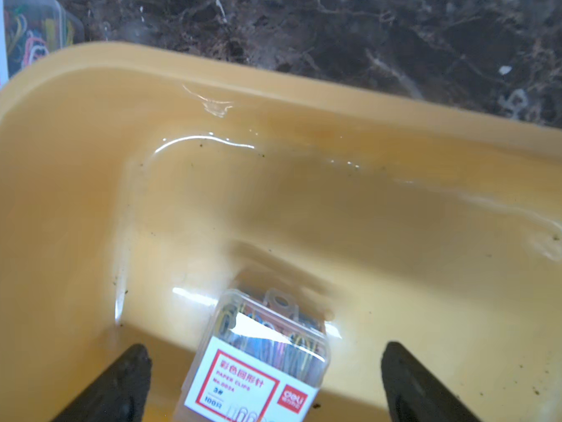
Input: Pixel column 408, row 43 — depth? (Unit: centimetres)
Output: about 12.1 centimeters
Input: need distance pixel column 158, row 279 to pixel column 408, row 43
(Unit: centimetres)
Output: about 15.5 centimeters
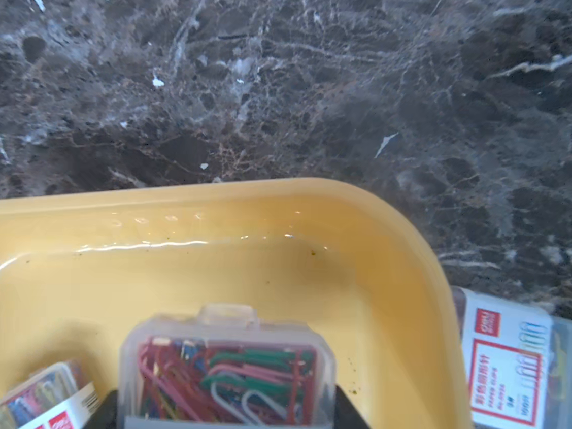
Input: Pixel column 311, row 11 — depth? (Unit: centimetres)
Output: about 21.0 centimeters
Input: need distance pixel column 186, row 141 to pixel column 311, row 11
(Unit: centimetres)
Output: about 10.5 centimeters
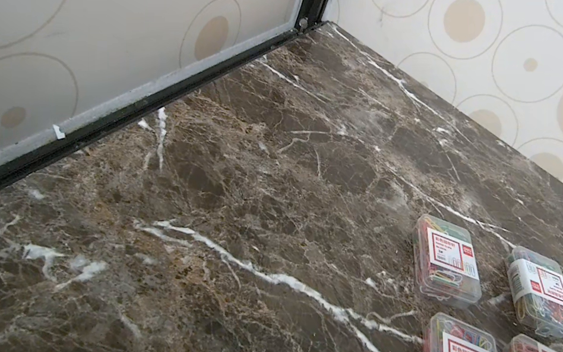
Input: Pixel column 225, row 81 — depth? (Unit: centimetres)
Output: about 42.2 centimeters
Input: need distance pixel column 199, row 13 to pixel column 149, row 85
(Unit: centimetres)
Output: about 9.1 centimeters
